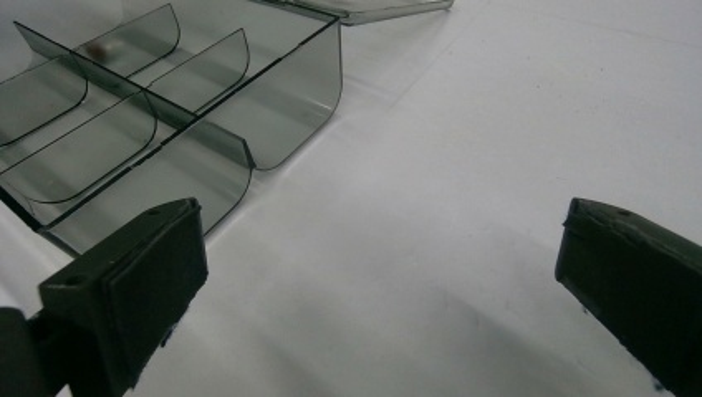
What's the camera's distance to the box near (290, 91)?
A: 14 cm B: 22 cm
-> A
How far off is the bead near (98, 48) from whoever took this picture?
A: 18 cm B: 37 cm C: 9 cm
-> A
Determine whether the point at (206, 361) or the point at (209, 93) is closer to the camera.
A: the point at (209, 93) B: the point at (206, 361)
-> B
